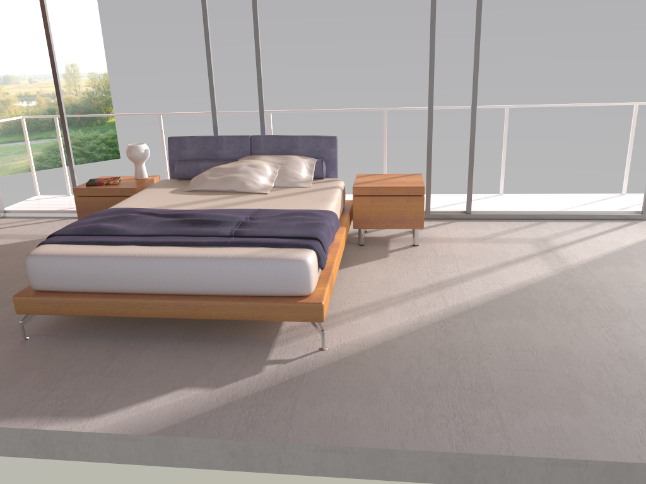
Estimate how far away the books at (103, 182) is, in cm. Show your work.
Opposite edges: (86, 182), (120, 180)
Real size ~ 33.1 cm
Size in the image = sqrt((120 - 86)**2 + (182 - 180)**2) = 34 px
Focal length ~ 560 px
Depth = focal length * real size / size in the image = 560 * 33.1 / 34 = 545.2 cm
